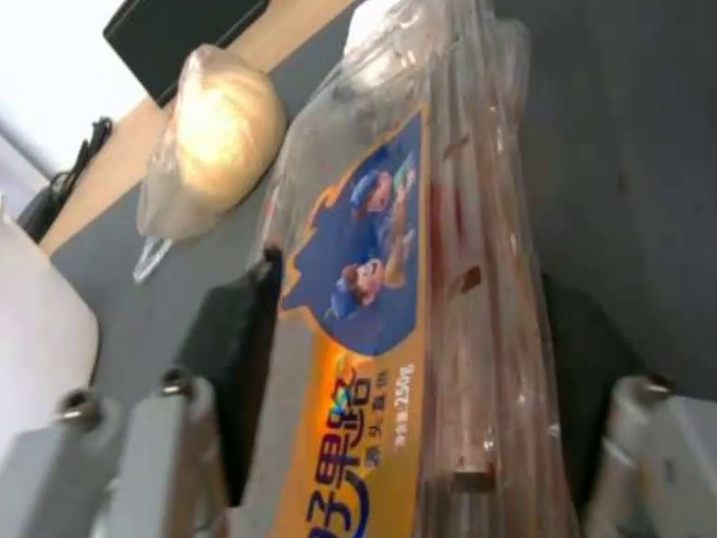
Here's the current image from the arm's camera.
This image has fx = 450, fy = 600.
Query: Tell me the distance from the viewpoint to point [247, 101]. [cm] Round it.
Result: Maybe 28 centimeters.
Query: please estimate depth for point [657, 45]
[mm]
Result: 154 millimeters from the camera.
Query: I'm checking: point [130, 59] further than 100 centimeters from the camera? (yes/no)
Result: no
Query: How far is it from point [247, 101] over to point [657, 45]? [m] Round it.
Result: Estimated: 0.21 meters.
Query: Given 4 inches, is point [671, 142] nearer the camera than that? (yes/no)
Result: no
